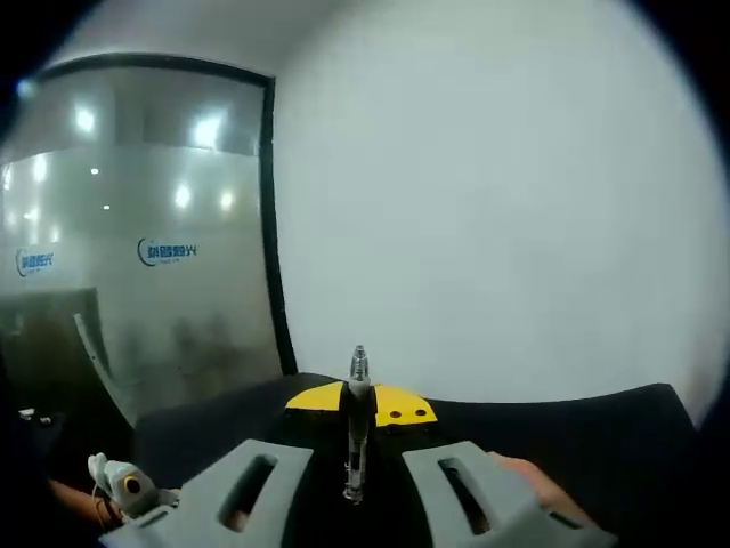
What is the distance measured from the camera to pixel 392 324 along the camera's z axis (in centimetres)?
61.1

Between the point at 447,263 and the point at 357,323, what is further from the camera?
the point at 357,323

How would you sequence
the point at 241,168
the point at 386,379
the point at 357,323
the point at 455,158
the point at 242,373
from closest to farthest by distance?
the point at 455,158 → the point at 386,379 → the point at 357,323 → the point at 242,373 → the point at 241,168

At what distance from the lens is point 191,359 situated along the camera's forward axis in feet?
2.196

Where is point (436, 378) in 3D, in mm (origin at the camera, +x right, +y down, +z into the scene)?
(181, 257, 533)

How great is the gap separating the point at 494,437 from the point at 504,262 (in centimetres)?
34.0

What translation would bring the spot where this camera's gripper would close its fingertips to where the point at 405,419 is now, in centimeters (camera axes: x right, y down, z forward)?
(0.5, 0.0, -4.9)

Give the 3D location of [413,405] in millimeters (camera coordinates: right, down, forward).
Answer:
(21, 54, 87)

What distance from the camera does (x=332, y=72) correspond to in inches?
27.74

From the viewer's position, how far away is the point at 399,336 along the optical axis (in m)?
0.599

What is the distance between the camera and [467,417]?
1.341 ft

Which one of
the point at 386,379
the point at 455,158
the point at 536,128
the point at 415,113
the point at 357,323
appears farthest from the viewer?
the point at 357,323

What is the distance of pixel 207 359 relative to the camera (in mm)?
716

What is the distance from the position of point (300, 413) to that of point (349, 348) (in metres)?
0.673

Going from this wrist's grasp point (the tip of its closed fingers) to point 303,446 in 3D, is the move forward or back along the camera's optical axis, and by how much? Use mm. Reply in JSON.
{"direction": "back", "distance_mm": 69}

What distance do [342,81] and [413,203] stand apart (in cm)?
58.3

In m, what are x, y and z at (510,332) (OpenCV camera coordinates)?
(0.302, 0.121, 0.416)

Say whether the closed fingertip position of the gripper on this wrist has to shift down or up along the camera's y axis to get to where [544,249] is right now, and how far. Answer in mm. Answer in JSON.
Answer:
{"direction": "up", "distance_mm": 102}

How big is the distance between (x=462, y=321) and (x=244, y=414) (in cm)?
62.2

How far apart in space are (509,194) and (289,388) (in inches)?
33.12

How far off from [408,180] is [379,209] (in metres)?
0.112

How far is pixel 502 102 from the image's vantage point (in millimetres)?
364

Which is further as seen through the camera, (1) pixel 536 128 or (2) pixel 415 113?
(2) pixel 415 113

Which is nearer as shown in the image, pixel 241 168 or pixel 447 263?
pixel 447 263

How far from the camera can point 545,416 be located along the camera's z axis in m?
0.302

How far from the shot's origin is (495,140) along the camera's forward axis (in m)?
0.398

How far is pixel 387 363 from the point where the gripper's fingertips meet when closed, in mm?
541
